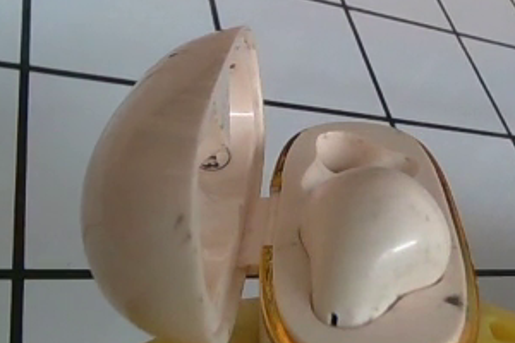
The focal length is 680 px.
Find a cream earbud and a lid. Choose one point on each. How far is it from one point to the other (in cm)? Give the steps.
Cream earbud: at (373, 228), depth ~ 6.5 cm
Lid: at (172, 186), depth ~ 5.8 cm
Difference across the image ~ 1.8 cm
Depth difference = 6.5 - 5.8 = 0.7 cm
Total distance = sqrt(difference across the image**2 + depth difference**2) = sqrt(1.8**2 + 0.7**2) = 1.9 cm
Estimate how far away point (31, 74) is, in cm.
29.7
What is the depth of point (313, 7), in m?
0.443
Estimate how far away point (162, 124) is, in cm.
6.4
